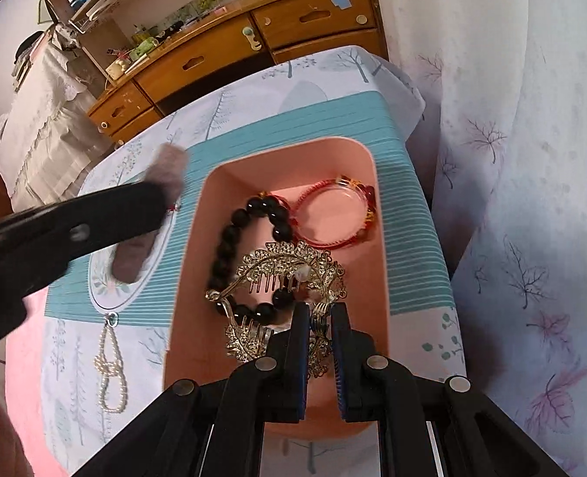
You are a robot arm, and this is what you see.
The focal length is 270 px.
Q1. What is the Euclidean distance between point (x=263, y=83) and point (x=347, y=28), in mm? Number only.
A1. 518

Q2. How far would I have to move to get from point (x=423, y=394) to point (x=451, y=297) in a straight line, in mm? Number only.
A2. 105

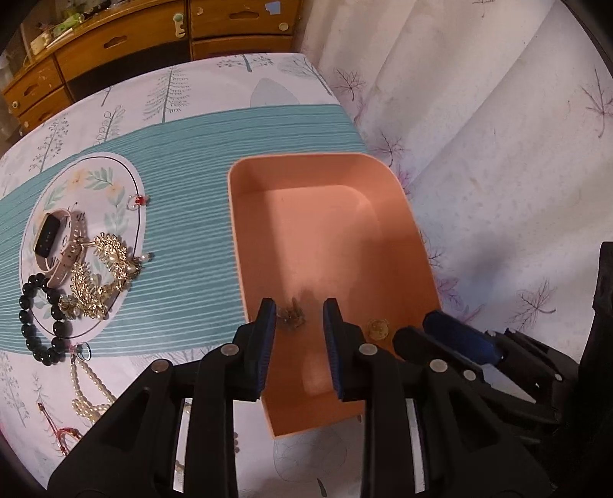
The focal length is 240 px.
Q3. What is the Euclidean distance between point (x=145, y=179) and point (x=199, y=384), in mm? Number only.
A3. 200

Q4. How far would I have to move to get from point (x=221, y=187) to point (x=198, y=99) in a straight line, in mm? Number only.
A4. 143

